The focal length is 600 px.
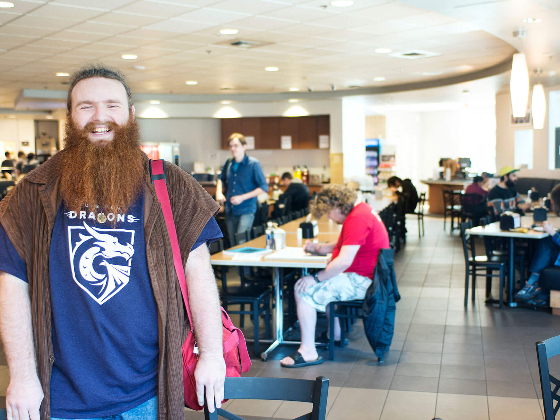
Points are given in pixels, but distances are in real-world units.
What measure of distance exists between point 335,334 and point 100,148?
339 cm

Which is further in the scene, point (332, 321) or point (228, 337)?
point (332, 321)

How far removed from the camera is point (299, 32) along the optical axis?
6603 mm

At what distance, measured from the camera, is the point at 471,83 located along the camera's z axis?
10.3 metres

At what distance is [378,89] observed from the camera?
12.1m

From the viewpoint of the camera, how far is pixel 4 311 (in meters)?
1.50

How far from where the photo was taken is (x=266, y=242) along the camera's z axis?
188 inches

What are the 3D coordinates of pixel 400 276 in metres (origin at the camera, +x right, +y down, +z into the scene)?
(1.44, 0.80, 7.19)

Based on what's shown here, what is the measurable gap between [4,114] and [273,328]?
14595mm

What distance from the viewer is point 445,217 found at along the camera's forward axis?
11372 mm

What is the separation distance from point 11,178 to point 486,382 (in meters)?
14.5

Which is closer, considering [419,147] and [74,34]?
[74,34]

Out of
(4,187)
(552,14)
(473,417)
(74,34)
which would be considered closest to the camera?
(473,417)

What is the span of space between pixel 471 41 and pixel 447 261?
2.89 metres

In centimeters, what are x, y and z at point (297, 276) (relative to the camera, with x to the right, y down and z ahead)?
(15, 55, 500)

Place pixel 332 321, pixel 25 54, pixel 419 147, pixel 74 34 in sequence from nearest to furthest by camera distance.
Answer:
pixel 332 321, pixel 74 34, pixel 25 54, pixel 419 147

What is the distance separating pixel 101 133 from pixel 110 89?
0.38ft

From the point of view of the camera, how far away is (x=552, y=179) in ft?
35.5

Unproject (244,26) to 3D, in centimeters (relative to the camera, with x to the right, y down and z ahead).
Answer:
(-36, -190, 629)

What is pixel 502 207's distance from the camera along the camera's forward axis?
23.6 ft

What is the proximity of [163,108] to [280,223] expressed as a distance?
7.65m

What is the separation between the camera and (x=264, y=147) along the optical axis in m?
14.0
